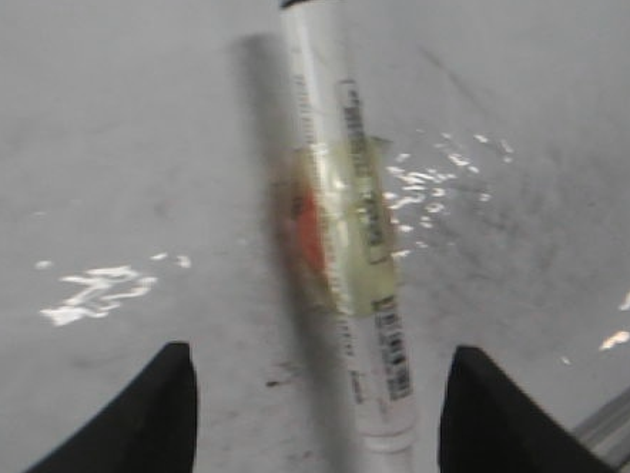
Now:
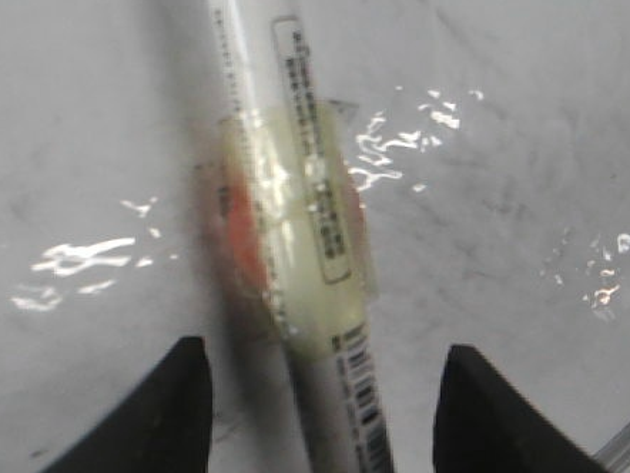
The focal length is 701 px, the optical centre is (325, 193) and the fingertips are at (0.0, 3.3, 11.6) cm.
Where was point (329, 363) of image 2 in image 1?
[370, 320]
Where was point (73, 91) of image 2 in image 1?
[193, 130]
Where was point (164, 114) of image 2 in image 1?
[253, 146]
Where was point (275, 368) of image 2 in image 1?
[329, 330]
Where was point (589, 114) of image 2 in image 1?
[571, 154]
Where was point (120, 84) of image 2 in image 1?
[224, 125]
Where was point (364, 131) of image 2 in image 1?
[393, 163]
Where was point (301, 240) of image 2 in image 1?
[352, 232]
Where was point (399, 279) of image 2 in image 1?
[418, 276]
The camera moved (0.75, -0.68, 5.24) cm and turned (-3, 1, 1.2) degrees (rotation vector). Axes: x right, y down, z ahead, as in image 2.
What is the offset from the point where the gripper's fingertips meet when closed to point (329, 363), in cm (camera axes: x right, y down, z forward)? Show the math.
Match in image 1: (370, 320)
Lens distortion: small
With the camera's turn undone = (370, 320) rotated by (3, -1, -1.2) degrees = (360, 281)
Disparity in y = 281 - 363 = -82 px
Pixels from centre = 281 - 193 = 88 px
Depth = (focal length * move down - pixels from centre * move ahead) / disparity = (701 * (-0.68) - 88 * 5.24) / (-82) = (-476.68 - 461.12) / (-82) = -937.8 / (-82) = 11.4 cm
Right of the camera = (x - centre x) * depth / focal length = (329 - 325) * 11.4 / 701 = 0.1 cm
Down from the camera = (y - centre y) * depth / focal length = (363 - 193) * 11.4 / 701 = 2.8 cm
From the fingertips = (right, down, depth) - fingertips = (0.1, 2.8, 11.4) - (0.0, 3.3, 11.6) = (0.1, -0.5, -0.2) cm
Between the fingers? yes
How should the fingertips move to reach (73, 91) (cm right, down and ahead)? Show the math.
Match in image 1: (193, 130)
Lens distortion: small
With the camera's turn undone = (193, 130) rotated by (3, -1, -1.2) degrees = (178, 95)
Disparity in x = 178 - 73 = 105 px
Pixels from centre = 178 - 325 = -147 px
Depth = (focal length * move right - pixels from centre * move ahead) / disparity = (701 * 0.75 - (-147) * 5.24) / 105 = (525.75 - (-770.28)) / 105 = 1296.03 / 105 = 12.3 cm
Right of the camera = (x - centre x) * depth / focal length = (73 - 325) * 12.3 / 701 = -4.4 cm
Down from the camera = (y - centre y) * depth / focal length = (91 - 193) * 12.3 / 701 = -1.8 cm
From the fingertips = (right, down, depth) - fingertips = (-4.4, -1.8, 12.3) - (0.0, 3.3, 11.6) = (-4.4, -5.1, 0.7) cm
Between the fingers? no
